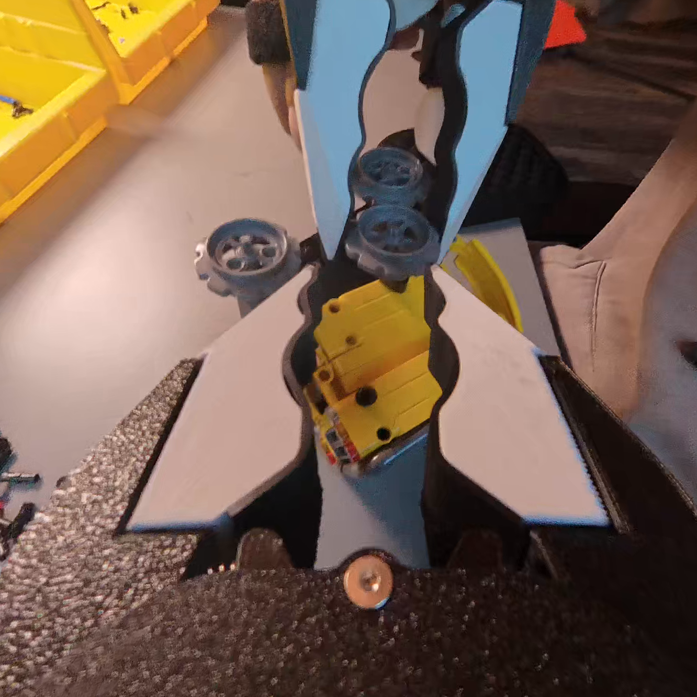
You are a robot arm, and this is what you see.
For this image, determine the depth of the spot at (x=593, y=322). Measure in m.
Roughly 0.302m from the viewpoint.
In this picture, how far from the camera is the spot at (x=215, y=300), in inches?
Approximately 12.1in.
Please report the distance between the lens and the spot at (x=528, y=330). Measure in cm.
Estimated at 30.7cm.
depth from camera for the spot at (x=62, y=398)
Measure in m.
Maybe 0.268m.
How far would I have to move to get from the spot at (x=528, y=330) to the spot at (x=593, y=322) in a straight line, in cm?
I'd say 4.9cm.
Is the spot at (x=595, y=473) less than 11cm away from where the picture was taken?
yes
